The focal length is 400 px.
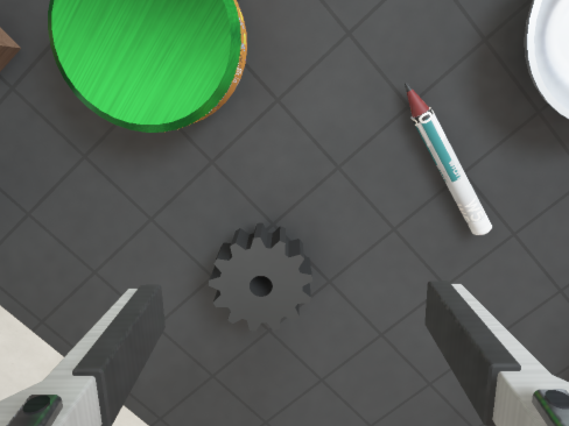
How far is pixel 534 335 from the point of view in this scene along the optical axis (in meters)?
0.25

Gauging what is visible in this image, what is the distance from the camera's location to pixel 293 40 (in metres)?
0.20

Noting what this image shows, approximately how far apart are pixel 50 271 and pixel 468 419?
0.28 m

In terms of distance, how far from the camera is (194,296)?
0.811 ft

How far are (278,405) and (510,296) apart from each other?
0.536 ft

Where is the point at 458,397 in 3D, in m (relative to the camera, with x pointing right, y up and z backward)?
(0.115, -0.121, -0.269)

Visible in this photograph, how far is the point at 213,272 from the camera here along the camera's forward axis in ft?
0.74

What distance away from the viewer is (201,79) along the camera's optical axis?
174 mm

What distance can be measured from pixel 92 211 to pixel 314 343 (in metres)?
0.16

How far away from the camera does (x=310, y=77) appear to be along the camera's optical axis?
20.6 cm

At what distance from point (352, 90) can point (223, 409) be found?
220mm

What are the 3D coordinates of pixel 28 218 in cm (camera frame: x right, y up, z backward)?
(-14.8, -0.2, -23.2)

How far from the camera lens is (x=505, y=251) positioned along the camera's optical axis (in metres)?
0.24

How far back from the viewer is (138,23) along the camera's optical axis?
0.546 ft
